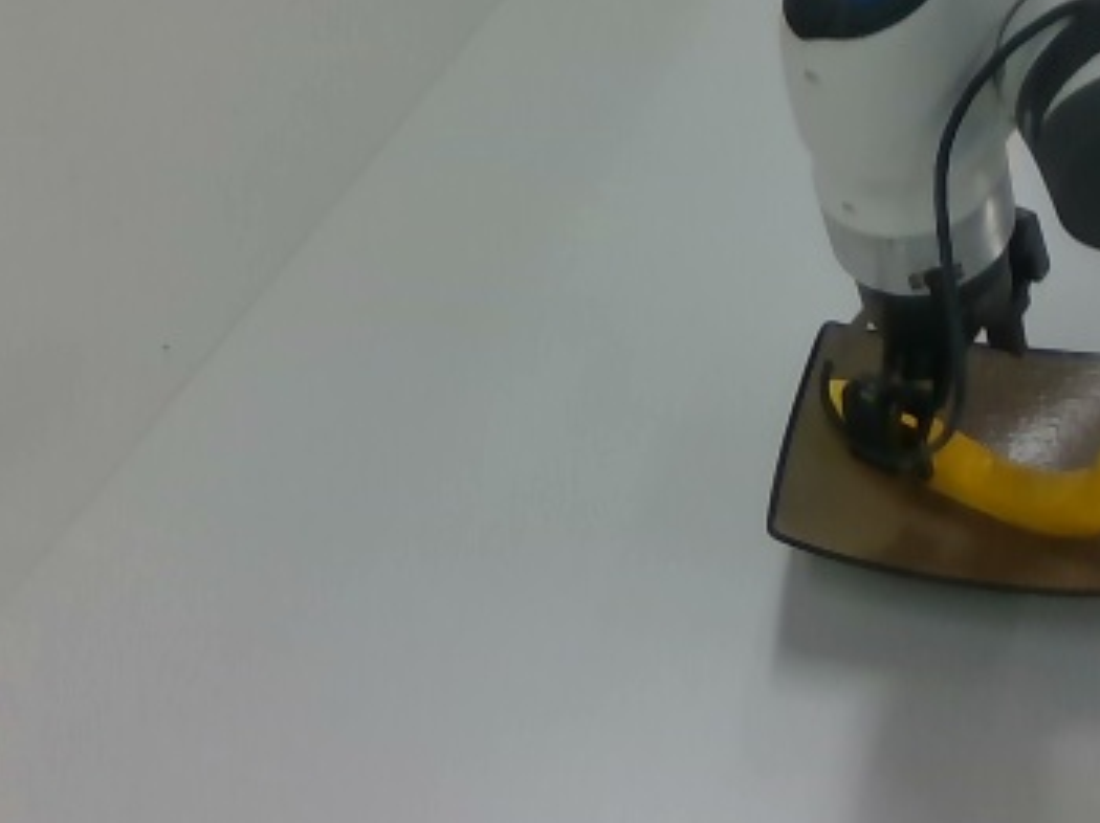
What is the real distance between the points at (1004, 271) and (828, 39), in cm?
20.5
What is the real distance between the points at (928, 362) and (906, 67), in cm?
23.2
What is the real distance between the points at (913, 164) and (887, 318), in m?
0.134
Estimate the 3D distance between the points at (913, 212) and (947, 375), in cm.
15.5
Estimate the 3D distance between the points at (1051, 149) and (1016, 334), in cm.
28.0
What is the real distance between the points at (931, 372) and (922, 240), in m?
0.133
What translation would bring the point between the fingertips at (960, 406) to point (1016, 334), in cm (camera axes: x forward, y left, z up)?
-1.1, -2.8, 3.9
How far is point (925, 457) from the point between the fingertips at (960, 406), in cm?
5.3
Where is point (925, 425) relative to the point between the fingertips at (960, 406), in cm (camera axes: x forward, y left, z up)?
-5.9, 3.2, -0.9
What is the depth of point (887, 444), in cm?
96.5
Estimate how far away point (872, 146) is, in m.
0.805
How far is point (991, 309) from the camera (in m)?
0.927
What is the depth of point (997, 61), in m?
0.810
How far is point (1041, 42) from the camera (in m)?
0.779
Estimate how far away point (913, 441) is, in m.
0.990
